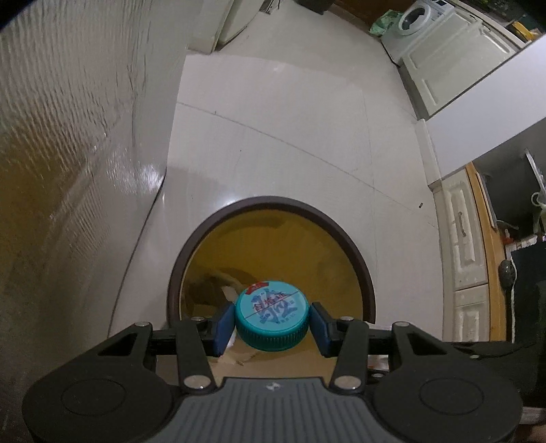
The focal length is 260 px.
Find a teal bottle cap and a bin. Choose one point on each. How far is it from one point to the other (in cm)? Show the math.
Teal bottle cap: pixel (272, 315), depth ≈ 13.4 cm
Bin: pixel (361, 272), depth ≈ 31.8 cm
Offset in the image plane ≈ 11.6 cm
Depth offset = 31.8 - 13.4 = 18.4 cm
Total distance = √(offset in the image plane² + depth offset²) = √(11.6² + 18.4²) = 21.8 cm
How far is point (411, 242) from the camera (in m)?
0.799
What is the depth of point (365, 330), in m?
0.093
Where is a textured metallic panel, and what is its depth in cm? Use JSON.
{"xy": [68, 170], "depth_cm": 10.6}
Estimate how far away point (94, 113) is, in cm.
10.7
